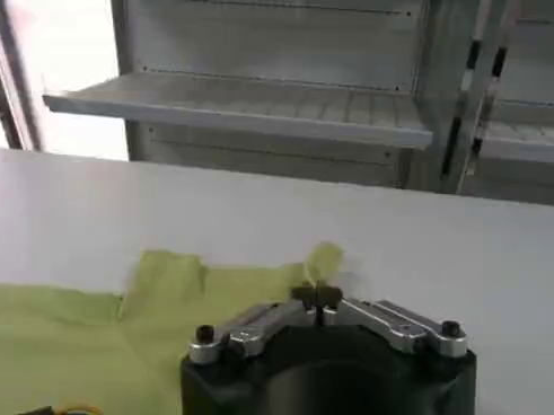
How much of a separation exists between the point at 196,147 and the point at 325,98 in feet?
1.647

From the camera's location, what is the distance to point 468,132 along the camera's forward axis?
0.628m

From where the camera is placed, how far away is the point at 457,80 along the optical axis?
638 millimetres

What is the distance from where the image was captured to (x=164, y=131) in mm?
1258

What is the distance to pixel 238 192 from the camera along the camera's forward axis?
0.332 m

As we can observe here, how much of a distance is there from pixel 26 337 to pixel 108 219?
0.111 metres

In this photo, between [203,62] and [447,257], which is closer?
[447,257]

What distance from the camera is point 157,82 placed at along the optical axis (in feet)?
3.476

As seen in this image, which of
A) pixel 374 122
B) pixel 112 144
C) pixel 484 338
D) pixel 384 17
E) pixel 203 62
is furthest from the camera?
pixel 112 144

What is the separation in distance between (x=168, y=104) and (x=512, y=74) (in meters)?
0.945

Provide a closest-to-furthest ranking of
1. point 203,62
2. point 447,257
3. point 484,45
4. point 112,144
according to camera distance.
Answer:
point 447,257 < point 484,45 < point 203,62 < point 112,144

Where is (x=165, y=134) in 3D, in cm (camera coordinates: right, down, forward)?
(-37.1, -24.3, 126.4)

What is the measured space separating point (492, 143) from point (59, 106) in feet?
3.206

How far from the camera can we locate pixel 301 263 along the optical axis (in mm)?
243

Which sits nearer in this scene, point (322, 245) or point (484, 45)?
point (322, 245)

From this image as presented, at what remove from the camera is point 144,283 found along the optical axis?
228 mm

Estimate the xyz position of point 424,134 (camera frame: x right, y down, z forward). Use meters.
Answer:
(0.311, -0.153, 0.754)

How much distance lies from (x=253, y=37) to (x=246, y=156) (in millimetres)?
360

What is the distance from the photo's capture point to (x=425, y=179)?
2.598 feet

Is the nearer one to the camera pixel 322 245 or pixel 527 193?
pixel 322 245

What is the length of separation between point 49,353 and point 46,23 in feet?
5.554

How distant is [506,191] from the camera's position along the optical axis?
3.649 ft

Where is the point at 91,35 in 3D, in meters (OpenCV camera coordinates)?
(-0.689, -0.643, 1.429)
